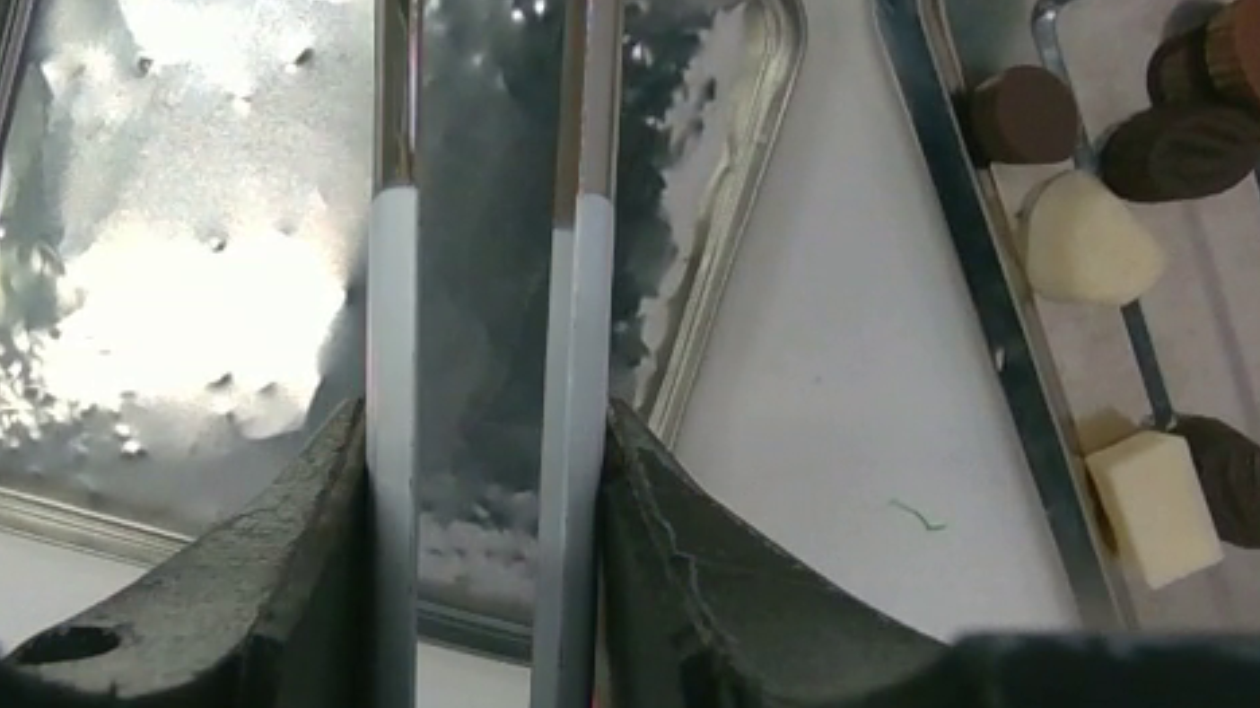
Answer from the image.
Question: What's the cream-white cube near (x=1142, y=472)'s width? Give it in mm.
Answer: 24 millimeters

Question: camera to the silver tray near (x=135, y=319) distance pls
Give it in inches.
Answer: 11.2 inches

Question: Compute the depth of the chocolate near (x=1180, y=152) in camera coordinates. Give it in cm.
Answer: 28.0 centimeters

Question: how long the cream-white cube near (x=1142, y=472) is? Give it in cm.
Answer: 3.8 centimeters

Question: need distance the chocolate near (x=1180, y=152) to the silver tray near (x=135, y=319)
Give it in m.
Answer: 0.257 meters

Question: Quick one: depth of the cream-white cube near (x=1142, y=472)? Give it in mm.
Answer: 291 millimeters

